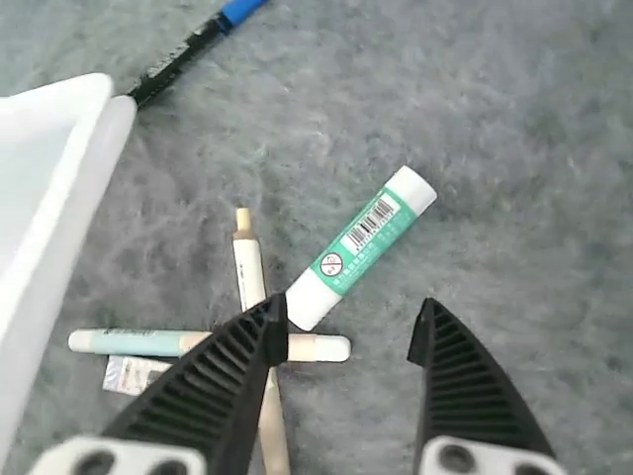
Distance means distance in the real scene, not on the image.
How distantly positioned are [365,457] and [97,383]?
0.141 m

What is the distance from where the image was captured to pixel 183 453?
0.240 feet

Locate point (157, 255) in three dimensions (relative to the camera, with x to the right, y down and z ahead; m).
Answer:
(-0.085, 0.009, 0.227)

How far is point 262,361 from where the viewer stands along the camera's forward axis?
11.2cm

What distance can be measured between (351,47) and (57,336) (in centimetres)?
21.2

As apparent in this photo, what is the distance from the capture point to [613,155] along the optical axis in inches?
7.15

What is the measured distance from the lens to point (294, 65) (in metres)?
0.218

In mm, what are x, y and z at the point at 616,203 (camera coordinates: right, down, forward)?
(117, -14, 180)

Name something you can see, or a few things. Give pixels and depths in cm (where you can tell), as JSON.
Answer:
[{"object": "small purple-labelled packet", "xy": [127, 374], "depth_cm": 21.6}, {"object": "white glue stick", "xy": [361, 248], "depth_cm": 18.9}, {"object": "blue cap", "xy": [238, 11]}]

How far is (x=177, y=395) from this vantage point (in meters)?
0.090

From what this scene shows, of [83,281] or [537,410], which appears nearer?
[537,410]

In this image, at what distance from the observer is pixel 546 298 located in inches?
7.21

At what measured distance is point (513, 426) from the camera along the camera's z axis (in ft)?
0.274

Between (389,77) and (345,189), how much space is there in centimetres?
5.5

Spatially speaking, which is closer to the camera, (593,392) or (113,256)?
(593,392)

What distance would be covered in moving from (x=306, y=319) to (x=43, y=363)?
154 millimetres

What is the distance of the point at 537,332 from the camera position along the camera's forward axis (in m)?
0.183
